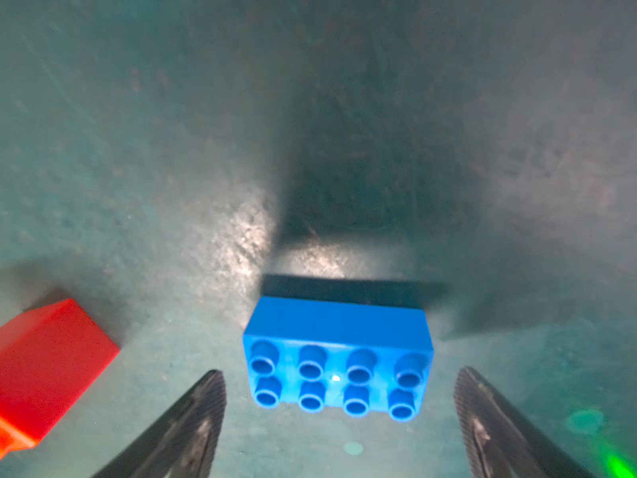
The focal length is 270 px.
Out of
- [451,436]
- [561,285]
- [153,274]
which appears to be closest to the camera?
[561,285]

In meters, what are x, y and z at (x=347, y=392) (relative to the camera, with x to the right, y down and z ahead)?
(0.011, 0.050, 0.094)

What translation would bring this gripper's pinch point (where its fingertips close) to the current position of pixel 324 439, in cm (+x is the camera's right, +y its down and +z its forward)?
(-0.2, 5.6, 5.6)

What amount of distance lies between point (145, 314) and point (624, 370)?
0.671 ft

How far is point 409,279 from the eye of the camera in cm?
9.8

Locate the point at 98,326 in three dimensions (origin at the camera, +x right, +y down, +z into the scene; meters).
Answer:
(-0.101, 0.038, 0.129)

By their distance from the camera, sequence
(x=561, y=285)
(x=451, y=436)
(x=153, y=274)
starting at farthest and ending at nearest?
(x=451, y=436) → (x=153, y=274) → (x=561, y=285)

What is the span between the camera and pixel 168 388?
14.6cm

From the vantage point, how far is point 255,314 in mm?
98

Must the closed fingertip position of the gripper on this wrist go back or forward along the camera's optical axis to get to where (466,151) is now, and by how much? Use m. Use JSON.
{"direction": "back", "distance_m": 0.020}

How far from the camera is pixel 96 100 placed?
0.08 metres

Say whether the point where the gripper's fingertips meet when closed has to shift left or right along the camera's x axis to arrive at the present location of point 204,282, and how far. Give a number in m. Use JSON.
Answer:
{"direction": "left", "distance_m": 0.051}

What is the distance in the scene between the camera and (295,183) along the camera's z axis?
0.285ft

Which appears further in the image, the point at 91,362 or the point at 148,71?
the point at 91,362

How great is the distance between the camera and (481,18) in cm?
6.2

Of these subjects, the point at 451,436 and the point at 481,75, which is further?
the point at 451,436

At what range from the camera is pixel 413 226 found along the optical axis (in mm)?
88

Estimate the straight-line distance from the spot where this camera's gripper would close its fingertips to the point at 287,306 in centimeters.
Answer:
3.1

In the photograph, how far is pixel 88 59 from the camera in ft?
0.26

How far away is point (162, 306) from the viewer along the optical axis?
0.12m

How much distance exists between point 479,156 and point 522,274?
0.04 m

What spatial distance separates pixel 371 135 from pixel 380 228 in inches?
1.12

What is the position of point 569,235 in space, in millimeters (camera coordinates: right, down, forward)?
(82, -1, 83)

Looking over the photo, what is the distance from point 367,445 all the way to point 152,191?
0.16 metres

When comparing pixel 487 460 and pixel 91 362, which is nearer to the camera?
pixel 487 460

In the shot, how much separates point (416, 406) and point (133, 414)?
0.532ft

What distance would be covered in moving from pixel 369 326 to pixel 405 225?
0.04m
